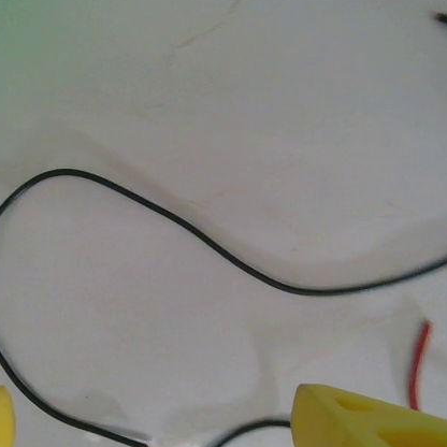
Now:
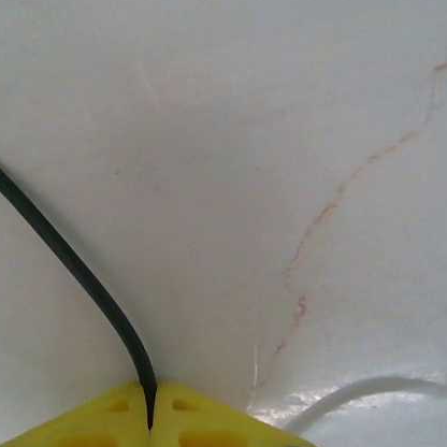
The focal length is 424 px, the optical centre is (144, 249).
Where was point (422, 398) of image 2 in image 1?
out of view
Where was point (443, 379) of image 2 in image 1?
out of view
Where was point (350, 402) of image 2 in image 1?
out of view
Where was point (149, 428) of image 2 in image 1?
on the gripper
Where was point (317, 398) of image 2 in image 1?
out of view
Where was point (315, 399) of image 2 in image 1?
out of view
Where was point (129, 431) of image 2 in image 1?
on the gripper
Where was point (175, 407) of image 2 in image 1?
on the gripper
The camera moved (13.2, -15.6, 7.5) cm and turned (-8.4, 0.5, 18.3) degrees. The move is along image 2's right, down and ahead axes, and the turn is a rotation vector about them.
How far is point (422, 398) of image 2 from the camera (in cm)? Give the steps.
Same point in image 1: out of view, so can't triangulate
Depth by eye ~ 9.0 cm
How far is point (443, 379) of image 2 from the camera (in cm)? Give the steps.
Same point in image 1: out of view, so can't triangulate
Depth by eye ~ 8.8 cm
